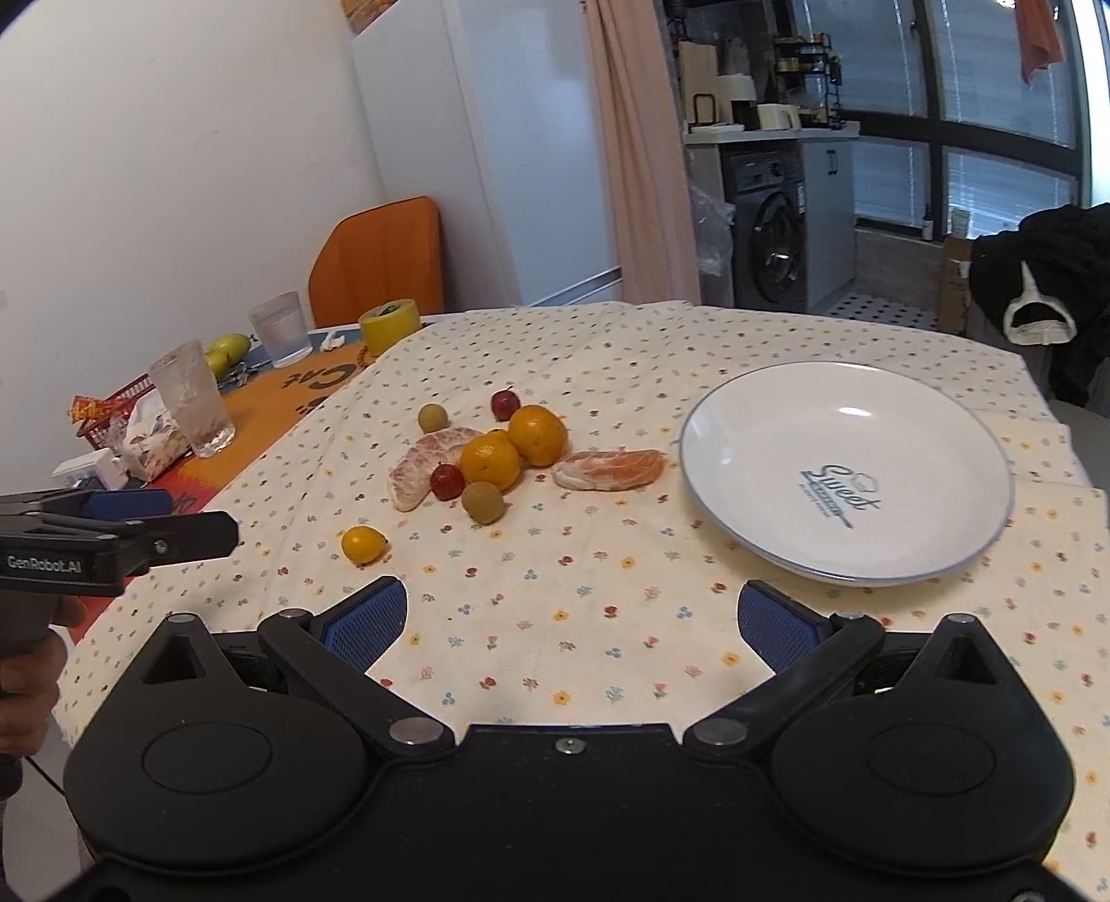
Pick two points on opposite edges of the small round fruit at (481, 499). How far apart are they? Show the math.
Real span ≈ 2.8 cm
Edge pixels: (473, 483), (493, 522)
Apparent span = sqrt((493 - 473)^2 + (522 - 483)^2) = 44 px
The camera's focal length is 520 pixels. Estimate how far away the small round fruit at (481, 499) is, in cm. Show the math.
Distance = focal length * real span / apparent span = 520 * 2.8 / 44 = 33.1 cm
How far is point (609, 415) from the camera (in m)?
0.408
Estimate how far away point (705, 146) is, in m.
1.369
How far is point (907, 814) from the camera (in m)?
0.035
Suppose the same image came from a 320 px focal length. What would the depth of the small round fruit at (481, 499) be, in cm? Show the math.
Distance = focal length * real span / apparent span = 320 * 2.8 / 44 = 20.4 cm
